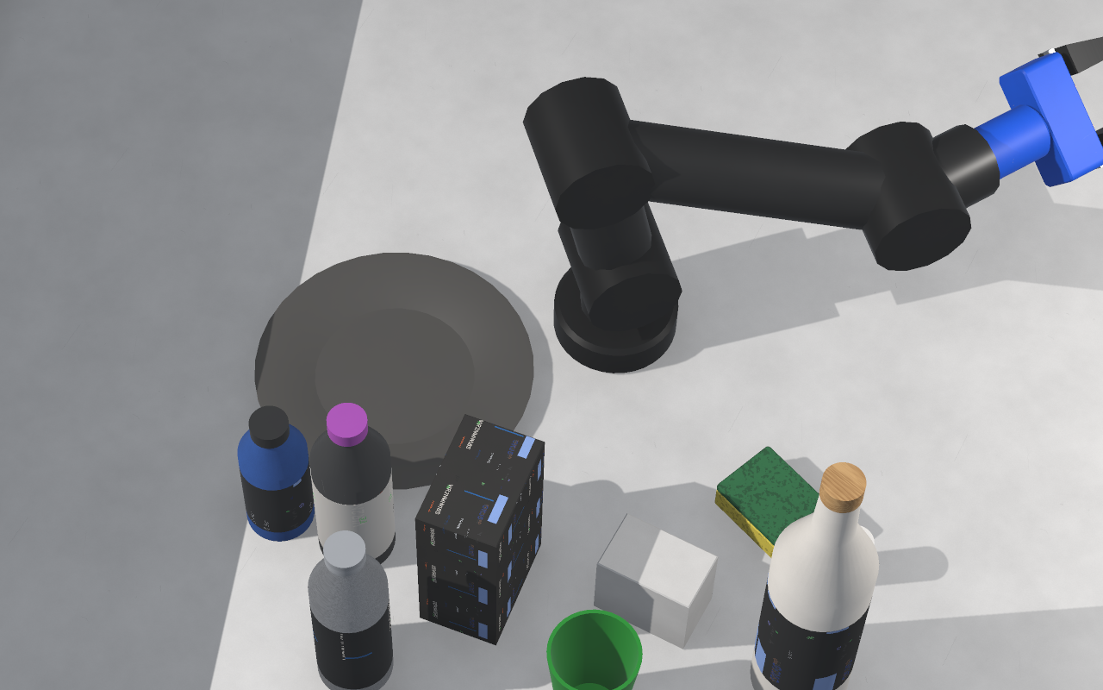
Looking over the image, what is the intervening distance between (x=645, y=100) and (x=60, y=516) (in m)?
0.633

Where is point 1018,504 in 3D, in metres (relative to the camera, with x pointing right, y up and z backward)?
(0.374, -0.127, -2.113)

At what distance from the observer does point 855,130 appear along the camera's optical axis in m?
2.310

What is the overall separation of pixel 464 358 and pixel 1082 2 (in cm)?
67.8

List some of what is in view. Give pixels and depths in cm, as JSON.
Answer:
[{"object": "plate", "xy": [397, 355], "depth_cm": 217.1}, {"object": "bottle", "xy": [351, 616], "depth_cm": 189.8}]

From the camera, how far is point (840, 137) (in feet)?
7.563

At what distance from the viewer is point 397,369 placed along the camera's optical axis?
2.164 m

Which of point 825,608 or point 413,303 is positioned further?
point 413,303

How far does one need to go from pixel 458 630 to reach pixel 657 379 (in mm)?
282

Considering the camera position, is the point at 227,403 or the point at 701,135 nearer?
the point at 701,135

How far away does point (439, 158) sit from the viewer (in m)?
2.284

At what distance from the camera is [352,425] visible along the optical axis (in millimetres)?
1928

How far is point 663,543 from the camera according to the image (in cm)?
200.6

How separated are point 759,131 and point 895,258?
1.093ft

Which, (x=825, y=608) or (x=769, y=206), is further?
(x=769, y=206)

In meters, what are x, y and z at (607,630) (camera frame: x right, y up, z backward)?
(0.041, -0.212, -1.955)

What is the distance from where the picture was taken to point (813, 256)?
2237mm

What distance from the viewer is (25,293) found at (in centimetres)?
220.1
